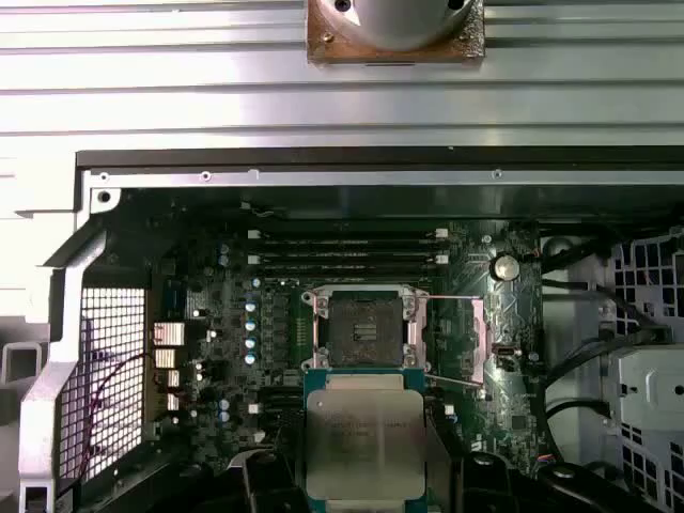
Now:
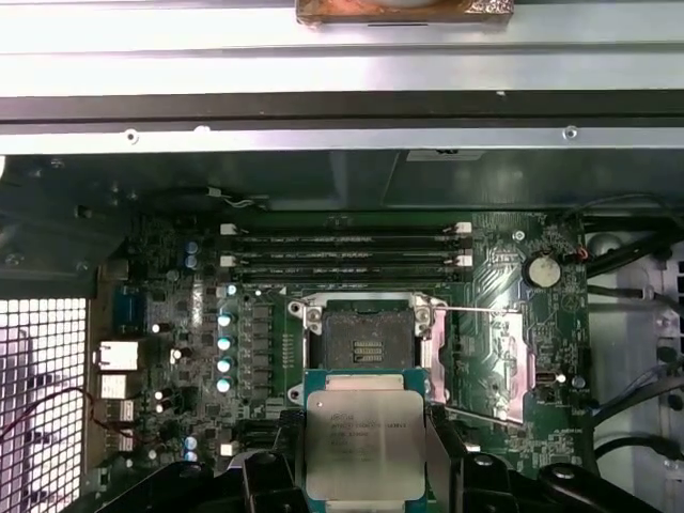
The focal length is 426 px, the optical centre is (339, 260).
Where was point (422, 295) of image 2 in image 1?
[409, 287]
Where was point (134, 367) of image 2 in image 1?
[181, 343]
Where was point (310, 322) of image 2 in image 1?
[319, 308]
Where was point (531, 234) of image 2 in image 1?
[497, 238]
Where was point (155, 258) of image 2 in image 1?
[194, 257]
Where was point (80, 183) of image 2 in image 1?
[153, 202]
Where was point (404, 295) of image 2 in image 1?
[394, 286]
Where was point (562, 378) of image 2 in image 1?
[519, 352]
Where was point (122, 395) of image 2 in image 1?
[171, 365]
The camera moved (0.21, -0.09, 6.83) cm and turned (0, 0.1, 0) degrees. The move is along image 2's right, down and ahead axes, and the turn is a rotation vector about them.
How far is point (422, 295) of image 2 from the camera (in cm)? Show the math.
Match in image 1: (409, 287)
Lens distortion: small
With the camera's turn undone = (409, 287) rotated by (0, -0.1, 0) degrees = (408, 287)
Disparity in x = 408 - 422 = -14 px
Pixels from centre = 408 - 339 = 69 px
Depth = (focal length * move right - pixels from centre * move ahead) / disparity = (426 * 0.21 - 69 * 6.83) / (-14) = (89.46 - 471.27) / (-14) = -381.81 / (-14) = 27.3 cm
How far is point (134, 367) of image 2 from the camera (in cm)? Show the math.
Match in image 1: (181, 343)
Lens distortion: small
With the camera's turn undone = (181, 343) rotated by (0, -0.1, 0) degrees = (180, 343)
Disparity in x = 180 - 134 = 46 px
Pixels from centre = 180 - 339 = -159 px
Depth = (focal length * move right - pixels from centre * move ahead) / disparity = (426 * 0.21 - (-159) * 6.83) / 46 = (89.46 - (-1085.97)) / 46 = 1175.43 / 46 = 25.6 cm
